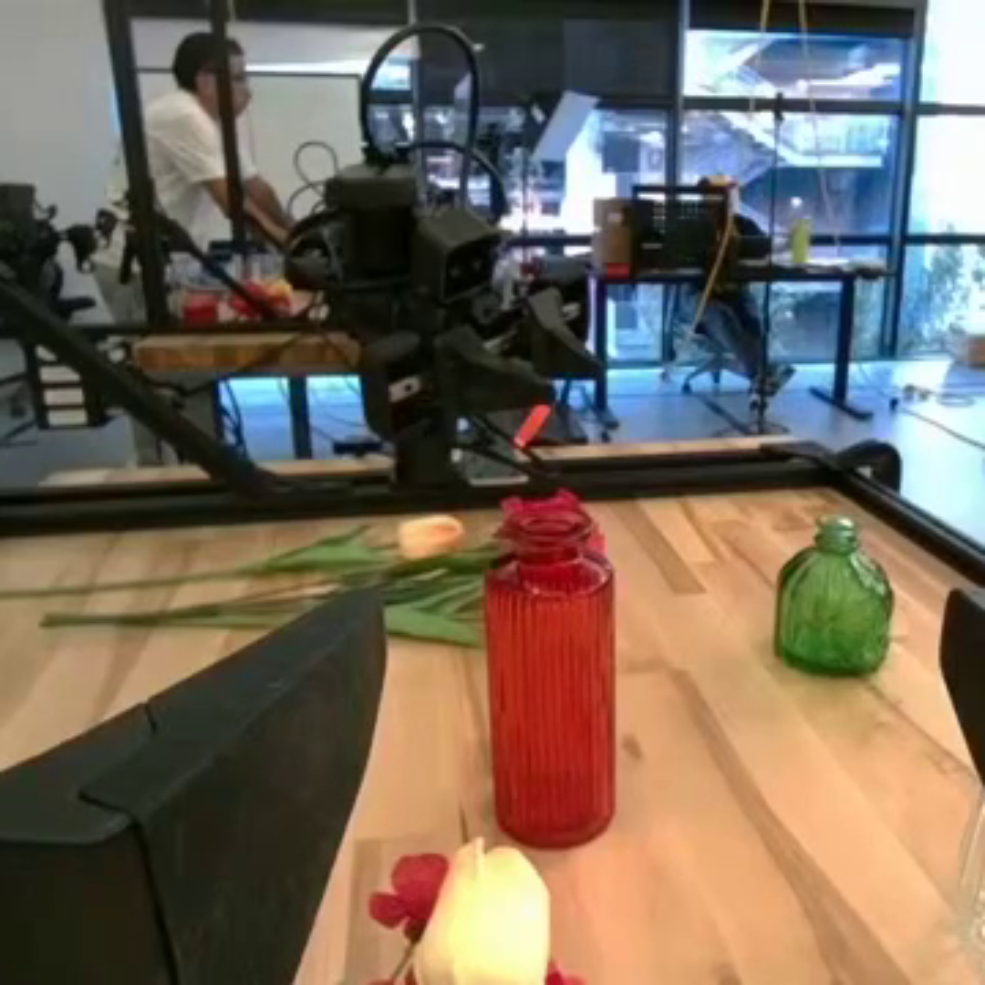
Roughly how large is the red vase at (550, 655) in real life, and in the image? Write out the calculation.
Actual size ≈ 13.7 cm
Edge pixels: (545, 510), (557, 846)
Size in pixels = √((557 - 545)² + (846 - 510)²) = 336 px
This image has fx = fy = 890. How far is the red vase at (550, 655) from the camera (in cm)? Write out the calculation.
Distance from the camera = focal length · actual size / size in pixels = 890 · 13.7 / 336 = 36.3 cm
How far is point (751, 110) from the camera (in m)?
4.321
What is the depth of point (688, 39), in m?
4.190
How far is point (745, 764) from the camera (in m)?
0.415
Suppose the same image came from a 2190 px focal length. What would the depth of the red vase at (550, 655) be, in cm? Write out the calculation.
Distance from the camera = focal length · actual size / size in pixels = 2190 · 13.7 / 336 = 89.3 cm
